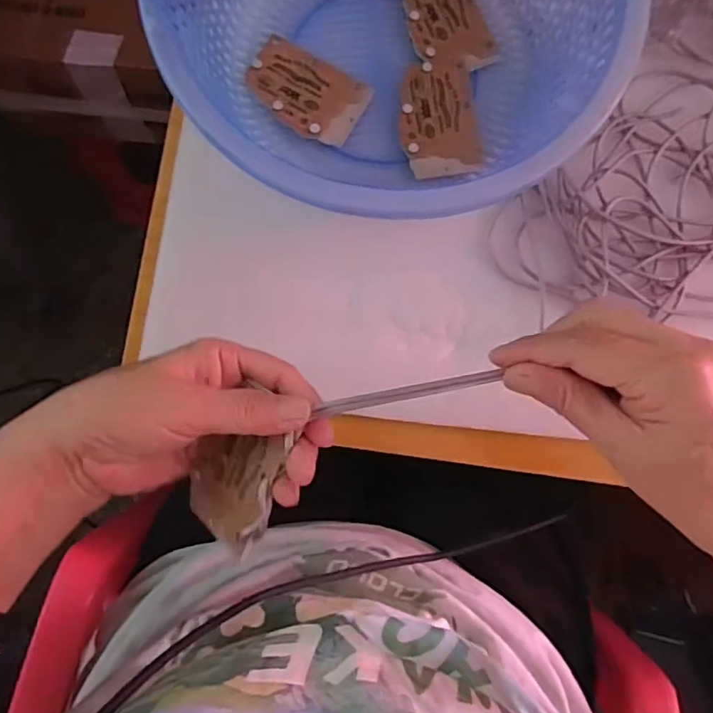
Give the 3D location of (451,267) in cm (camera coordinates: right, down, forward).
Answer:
(7.1, -6.7, 41.8)

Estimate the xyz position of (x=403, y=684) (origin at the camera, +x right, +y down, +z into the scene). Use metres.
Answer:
(0.021, 0.146, 0.256)

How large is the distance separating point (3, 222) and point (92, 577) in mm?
553

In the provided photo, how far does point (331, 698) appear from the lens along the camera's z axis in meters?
0.24

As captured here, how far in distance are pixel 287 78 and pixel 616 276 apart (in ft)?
0.93

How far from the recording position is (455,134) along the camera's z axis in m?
0.42

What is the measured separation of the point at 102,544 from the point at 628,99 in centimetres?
52.2

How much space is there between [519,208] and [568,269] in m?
0.06

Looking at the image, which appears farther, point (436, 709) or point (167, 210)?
point (167, 210)

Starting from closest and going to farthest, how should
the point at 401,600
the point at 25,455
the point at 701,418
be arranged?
the point at 701,418 → the point at 25,455 → the point at 401,600

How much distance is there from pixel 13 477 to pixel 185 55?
0.25 meters

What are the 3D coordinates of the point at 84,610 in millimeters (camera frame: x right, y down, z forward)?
(-187, 175, 396)

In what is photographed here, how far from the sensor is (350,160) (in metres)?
0.42

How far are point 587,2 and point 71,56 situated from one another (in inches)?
18.29

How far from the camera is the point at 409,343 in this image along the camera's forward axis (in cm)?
41.5

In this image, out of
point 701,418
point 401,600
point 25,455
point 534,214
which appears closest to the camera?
point 701,418

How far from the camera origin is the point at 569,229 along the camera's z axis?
1.361 ft

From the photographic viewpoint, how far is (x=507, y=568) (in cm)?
42.9

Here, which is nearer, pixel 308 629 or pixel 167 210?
pixel 308 629

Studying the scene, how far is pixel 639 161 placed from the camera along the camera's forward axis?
1.394 ft

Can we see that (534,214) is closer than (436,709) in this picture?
No

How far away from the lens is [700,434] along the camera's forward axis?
231 millimetres

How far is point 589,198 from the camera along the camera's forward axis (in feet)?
1.36
